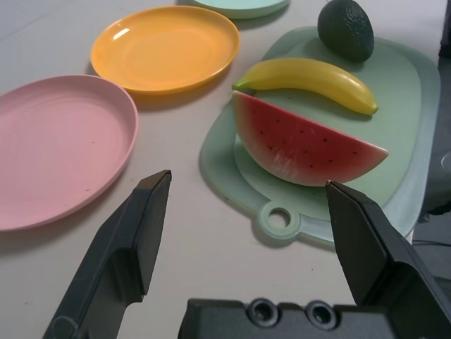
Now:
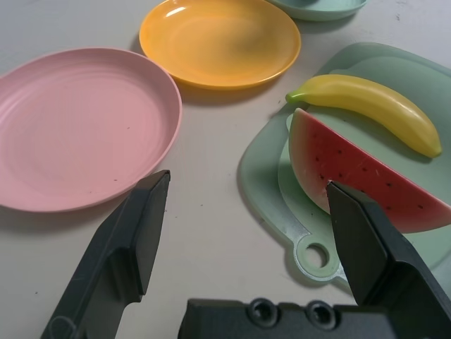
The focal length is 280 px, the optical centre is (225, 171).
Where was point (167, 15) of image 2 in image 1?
[114, 38]
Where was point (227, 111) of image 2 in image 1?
[182, 111]
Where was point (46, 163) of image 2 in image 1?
[18, 189]
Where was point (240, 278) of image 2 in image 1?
[214, 252]
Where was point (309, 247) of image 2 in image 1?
[271, 213]
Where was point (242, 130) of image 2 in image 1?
[198, 124]
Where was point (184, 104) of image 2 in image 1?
[139, 111]
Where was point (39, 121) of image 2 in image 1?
[6, 152]
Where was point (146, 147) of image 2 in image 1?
[111, 156]
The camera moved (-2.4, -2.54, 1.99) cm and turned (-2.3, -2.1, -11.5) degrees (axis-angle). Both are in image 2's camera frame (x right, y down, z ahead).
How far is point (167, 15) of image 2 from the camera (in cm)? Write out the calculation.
In image 1: (114, 38)
Lens distortion: small
Without the rotation = (114, 38) rotated by (2.3, 2.1, 11.5) degrees = (153, 7)
Shift in x = 153 − 167 = -14 px
Pixels from centre = 153 − 225 = -72 px
Depth = (focal length × move right − pixels from centre × move ahead) ÷ shift = (280 × (-2.4) − (-72) × 1.99) ÷ (-14) = (-672 − (-143.28)) ÷ (-14) = -528.72 ÷ (-14) = 37.8 cm
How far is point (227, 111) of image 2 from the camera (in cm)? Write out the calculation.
In image 1: (182, 111)
Lens distortion: small
Without the rotation = (182, 111) rotated by (2.3, 2.1, 11.5) degrees = (206, 93)
Shift in x = 206 − 227 = -21 px
Pixels from centre = 206 − 225 = -19 px
Depth = (focal length × move right − pixels from centre × move ahead) ÷ shift = (280 × (-2.4) − (-19) × 1.99) ÷ (-21) = (-672 − (-37.81)) ÷ (-21) = -634.19 ÷ (-21) = 30.2 cm
